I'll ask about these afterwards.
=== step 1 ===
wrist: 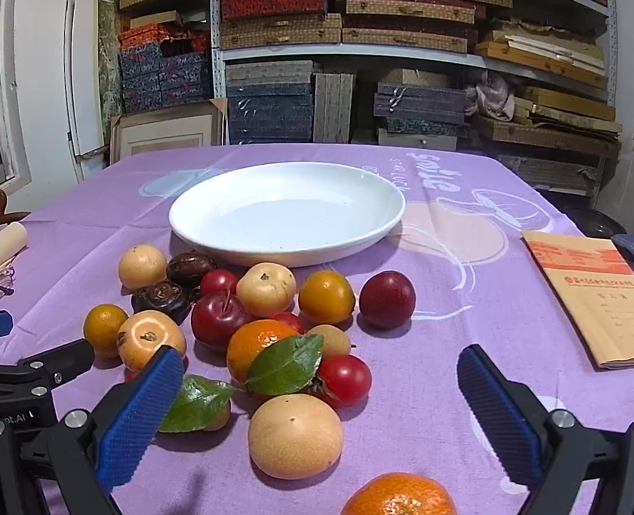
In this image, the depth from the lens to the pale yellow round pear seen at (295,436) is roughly 13 centimetres.
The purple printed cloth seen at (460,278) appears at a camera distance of 28 centimetres.
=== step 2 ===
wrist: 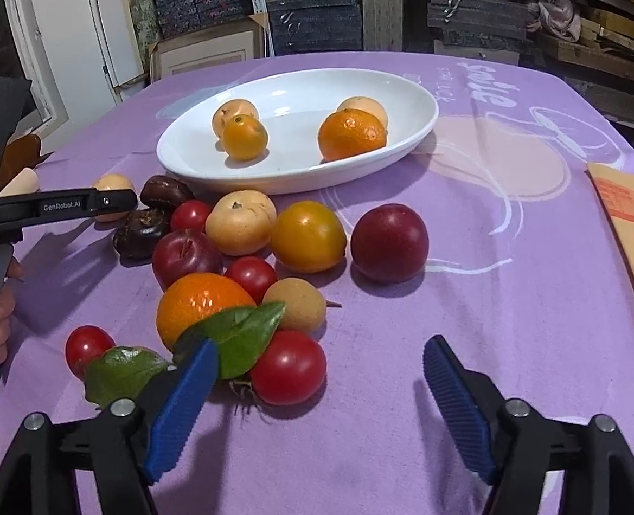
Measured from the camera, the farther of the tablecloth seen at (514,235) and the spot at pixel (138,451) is the tablecloth seen at (514,235).
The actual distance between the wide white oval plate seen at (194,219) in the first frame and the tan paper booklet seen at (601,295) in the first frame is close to 45 centimetres.
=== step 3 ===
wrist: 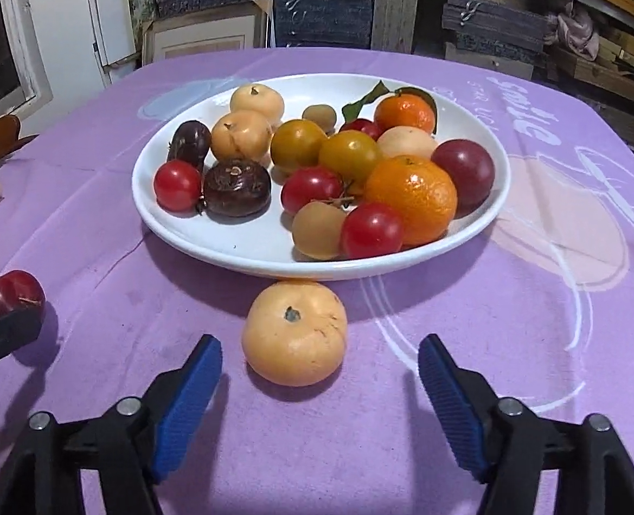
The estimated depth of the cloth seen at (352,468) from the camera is 11 centimetres.
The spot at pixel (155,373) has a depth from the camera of 14 centimetres.
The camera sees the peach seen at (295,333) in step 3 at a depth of 12 centimetres.
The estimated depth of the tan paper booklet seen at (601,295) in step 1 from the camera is 24 centimetres.
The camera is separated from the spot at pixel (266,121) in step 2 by 34 centimetres.
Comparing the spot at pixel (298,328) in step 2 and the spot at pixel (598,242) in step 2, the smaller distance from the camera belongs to the spot at pixel (298,328) in step 2.
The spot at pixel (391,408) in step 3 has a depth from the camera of 13 centimetres.
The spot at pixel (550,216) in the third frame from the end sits 42 centimetres from the camera.
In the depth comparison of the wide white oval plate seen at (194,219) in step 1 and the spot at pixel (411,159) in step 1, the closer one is the wide white oval plate seen at (194,219) in step 1.
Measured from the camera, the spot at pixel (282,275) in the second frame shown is 19 centimetres away.
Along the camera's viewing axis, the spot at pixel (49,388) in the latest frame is 13 centimetres out.
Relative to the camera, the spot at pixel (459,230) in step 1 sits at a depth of 37 centimetres.
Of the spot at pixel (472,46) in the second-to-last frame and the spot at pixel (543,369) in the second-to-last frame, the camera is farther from the spot at pixel (472,46) in the second-to-last frame.
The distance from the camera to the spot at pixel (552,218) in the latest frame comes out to 20 centimetres.
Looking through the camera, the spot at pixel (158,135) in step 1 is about 137 centimetres away.
